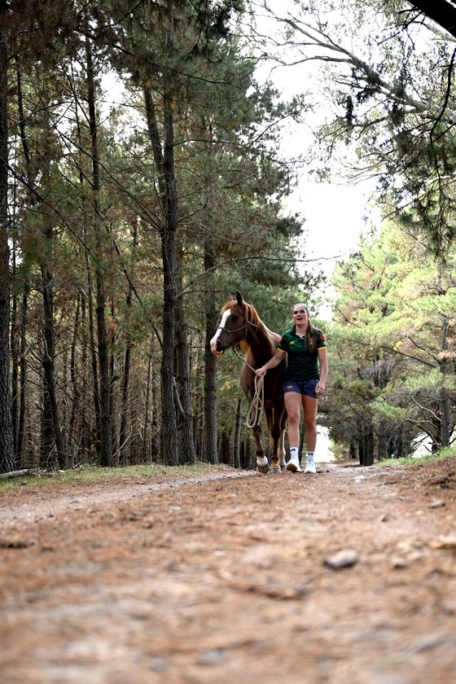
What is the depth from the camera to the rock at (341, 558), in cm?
248.8
